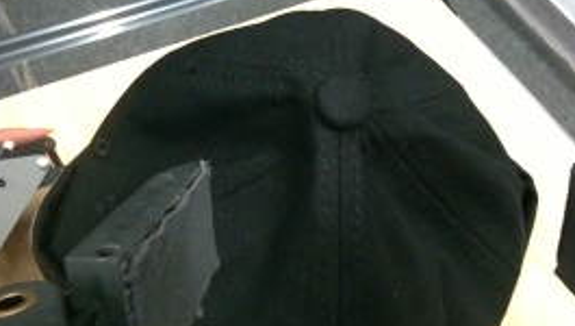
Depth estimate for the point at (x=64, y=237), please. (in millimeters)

193 millimeters

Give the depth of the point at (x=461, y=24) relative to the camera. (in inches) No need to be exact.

21 inches

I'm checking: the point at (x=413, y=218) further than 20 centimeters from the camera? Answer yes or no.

no

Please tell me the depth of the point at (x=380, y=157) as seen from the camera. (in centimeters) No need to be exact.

14 centimeters

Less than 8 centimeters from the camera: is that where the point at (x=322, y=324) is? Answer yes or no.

no

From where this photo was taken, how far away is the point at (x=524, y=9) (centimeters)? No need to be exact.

143 centimeters

